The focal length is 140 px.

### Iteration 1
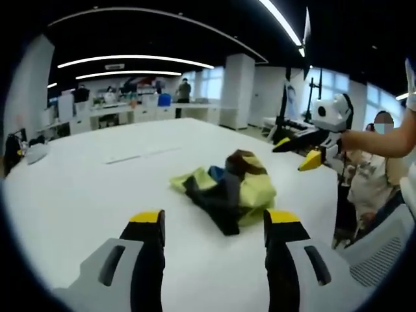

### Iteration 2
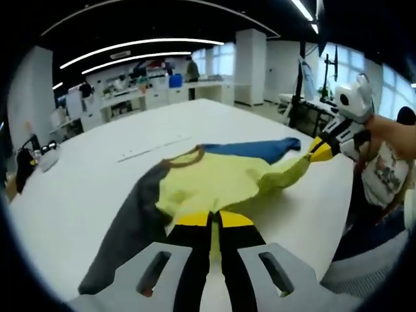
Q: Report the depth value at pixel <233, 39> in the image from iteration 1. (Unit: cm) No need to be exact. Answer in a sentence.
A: Its depth is about 257 cm.
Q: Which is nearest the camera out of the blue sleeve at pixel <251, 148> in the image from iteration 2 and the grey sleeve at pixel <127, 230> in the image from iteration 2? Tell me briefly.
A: Should be the grey sleeve.
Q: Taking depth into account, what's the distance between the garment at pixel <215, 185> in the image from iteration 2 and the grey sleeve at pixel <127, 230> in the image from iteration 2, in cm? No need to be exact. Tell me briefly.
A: About 21 cm.
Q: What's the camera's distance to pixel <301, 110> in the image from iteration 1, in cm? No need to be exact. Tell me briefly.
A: Maybe 350 cm.
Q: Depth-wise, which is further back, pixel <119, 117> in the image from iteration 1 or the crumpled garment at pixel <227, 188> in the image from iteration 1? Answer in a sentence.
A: That would be pixel <119, 117> in the image from iteration 1.
